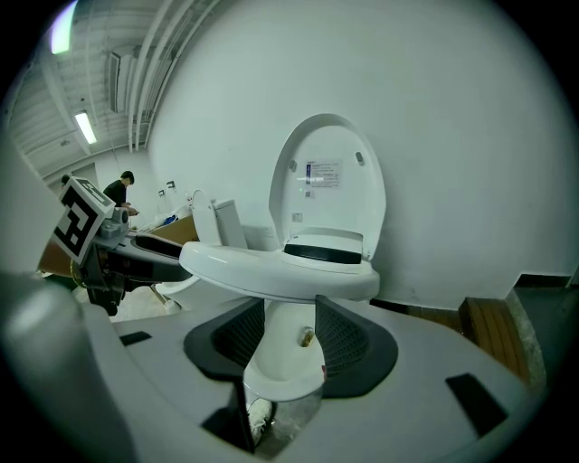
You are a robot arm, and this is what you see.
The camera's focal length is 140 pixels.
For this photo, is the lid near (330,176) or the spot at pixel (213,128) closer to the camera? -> The lid near (330,176).
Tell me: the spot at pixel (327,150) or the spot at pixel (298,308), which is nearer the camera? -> The spot at pixel (327,150).
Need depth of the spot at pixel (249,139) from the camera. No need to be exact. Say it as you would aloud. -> Seventy-two centimetres.
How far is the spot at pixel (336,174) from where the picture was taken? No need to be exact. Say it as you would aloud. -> Forty-eight centimetres.
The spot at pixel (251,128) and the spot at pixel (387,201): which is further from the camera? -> The spot at pixel (251,128).
